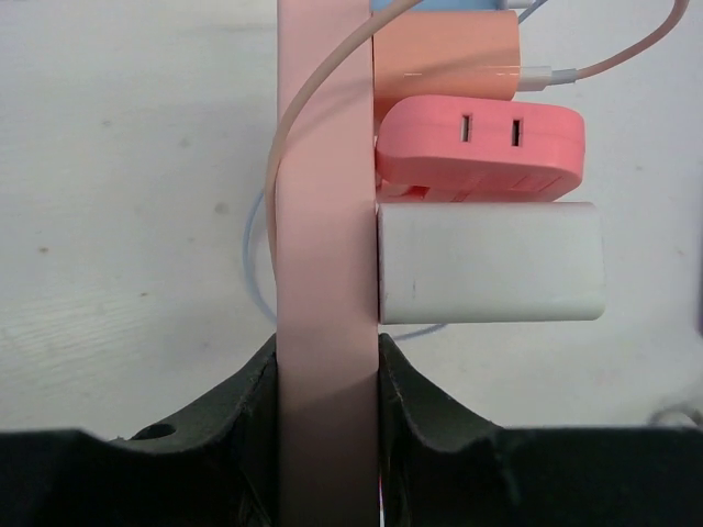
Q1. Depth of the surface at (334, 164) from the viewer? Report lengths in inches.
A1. Depth: 4.7 in.

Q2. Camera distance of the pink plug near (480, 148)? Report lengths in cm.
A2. Around 11.9 cm.

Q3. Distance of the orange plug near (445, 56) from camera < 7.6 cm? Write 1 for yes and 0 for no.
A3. 0

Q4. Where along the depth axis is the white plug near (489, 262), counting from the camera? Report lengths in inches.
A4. I'd say 4.4 in.

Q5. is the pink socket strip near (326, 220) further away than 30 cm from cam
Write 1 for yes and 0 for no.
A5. 0

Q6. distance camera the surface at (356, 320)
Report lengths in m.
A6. Looks like 0.115 m.

